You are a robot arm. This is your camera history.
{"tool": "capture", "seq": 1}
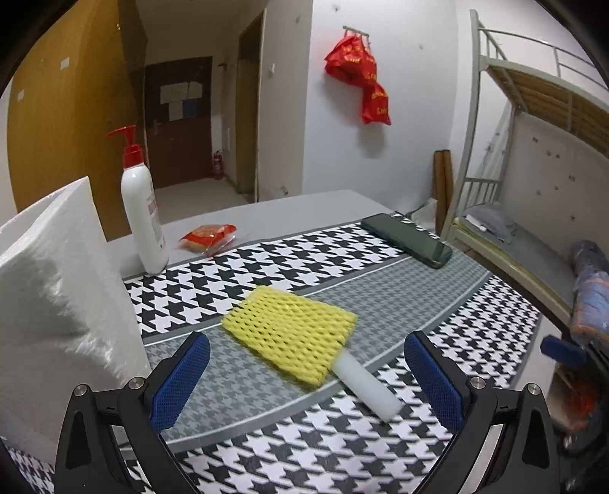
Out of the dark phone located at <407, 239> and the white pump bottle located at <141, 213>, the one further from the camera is the dark phone.
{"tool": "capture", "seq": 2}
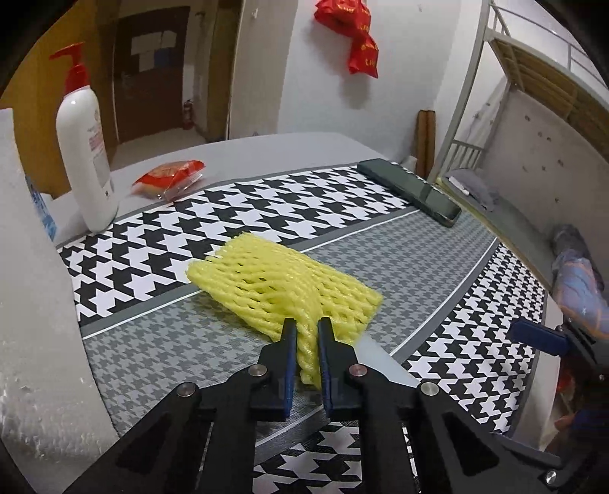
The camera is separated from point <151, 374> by 10.4cm.
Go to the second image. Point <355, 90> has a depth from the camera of 114.9cm.
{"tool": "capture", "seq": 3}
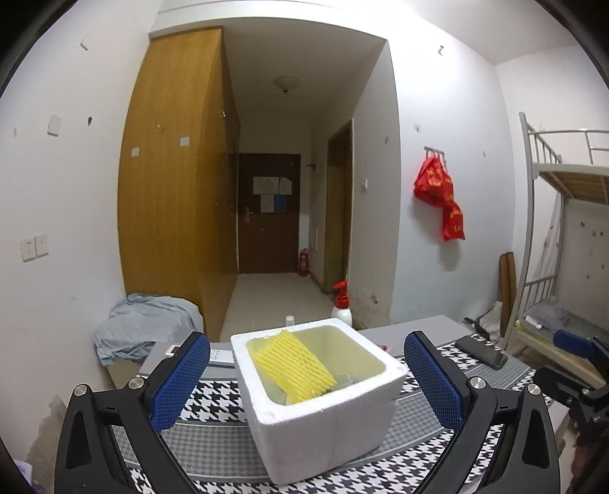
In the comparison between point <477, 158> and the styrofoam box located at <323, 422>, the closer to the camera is the styrofoam box located at <323, 422>.
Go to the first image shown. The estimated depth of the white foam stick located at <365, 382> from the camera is 16.7cm.
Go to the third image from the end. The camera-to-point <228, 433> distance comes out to 13.4cm.
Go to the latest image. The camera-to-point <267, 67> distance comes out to 171.0cm.
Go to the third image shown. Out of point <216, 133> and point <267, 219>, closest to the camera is point <216, 133>.
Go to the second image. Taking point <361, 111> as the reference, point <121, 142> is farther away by 95.4cm.
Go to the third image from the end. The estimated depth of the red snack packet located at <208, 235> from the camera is 31.9cm.
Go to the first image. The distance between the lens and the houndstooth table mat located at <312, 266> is 30.9cm.
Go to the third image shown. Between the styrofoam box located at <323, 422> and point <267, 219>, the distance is 382.8cm.
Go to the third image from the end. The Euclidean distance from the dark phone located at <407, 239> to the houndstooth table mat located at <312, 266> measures 17.2cm.
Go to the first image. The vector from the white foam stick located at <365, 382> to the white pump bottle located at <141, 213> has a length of 29.7cm.
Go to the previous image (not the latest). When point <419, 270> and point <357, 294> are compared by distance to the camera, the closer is point <357, 294>.
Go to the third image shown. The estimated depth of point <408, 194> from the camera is 139.4cm.
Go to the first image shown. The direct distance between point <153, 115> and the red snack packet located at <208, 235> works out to 362.1cm.
